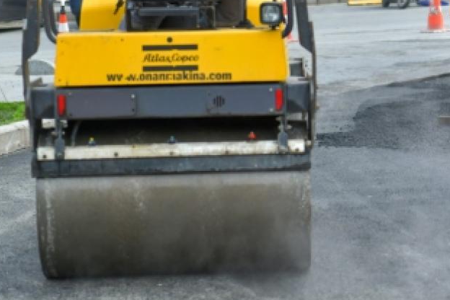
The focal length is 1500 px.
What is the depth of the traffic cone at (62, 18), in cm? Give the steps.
Opposite edges: (62, 4), (63, 32)
Actual size ≈ 31.2 cm
Size in pixels = √((63 - 62)² + (32 - 4)²) = 28 px
Depth = focal length × actual size / size in pixels = 1500 × 31.2 / 28 = 1671.4 cm
